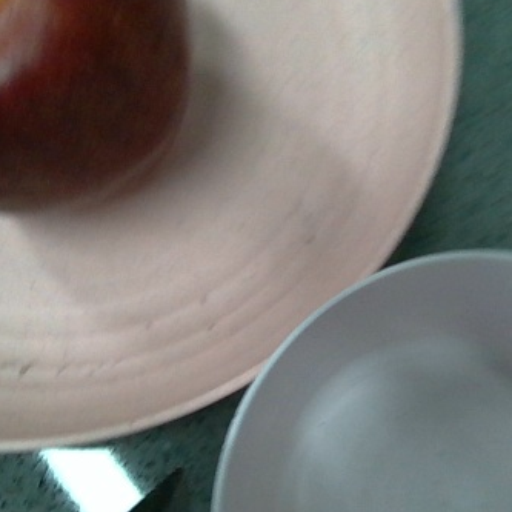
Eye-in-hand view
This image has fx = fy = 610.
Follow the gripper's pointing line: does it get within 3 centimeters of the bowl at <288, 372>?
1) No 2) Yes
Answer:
2
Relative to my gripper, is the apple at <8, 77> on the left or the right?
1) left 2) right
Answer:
1
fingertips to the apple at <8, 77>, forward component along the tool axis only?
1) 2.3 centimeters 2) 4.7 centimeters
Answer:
2
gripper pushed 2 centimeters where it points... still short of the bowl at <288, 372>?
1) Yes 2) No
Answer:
1
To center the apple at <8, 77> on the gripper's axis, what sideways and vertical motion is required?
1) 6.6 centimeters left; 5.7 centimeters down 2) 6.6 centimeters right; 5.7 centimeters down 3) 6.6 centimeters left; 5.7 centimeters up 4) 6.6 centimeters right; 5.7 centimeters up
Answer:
3
